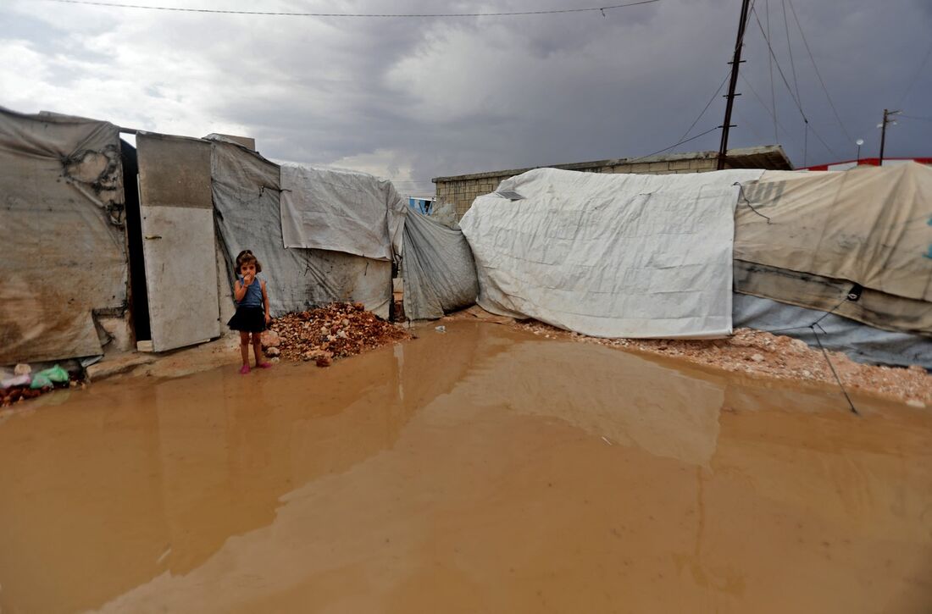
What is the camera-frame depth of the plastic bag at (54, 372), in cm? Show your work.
Opposite edges: (46, 368), (67, 382)
Physical size across the view ~ 21.5 cm
Size in the image = sqrt((67 - 46)**2 + (382 - 368)**2) = 25 px
Focal length ~ 430 px
Distance from the camera = focal length * physical size / size in the image = 430 * 21.5 / 25 = 369.8 cm
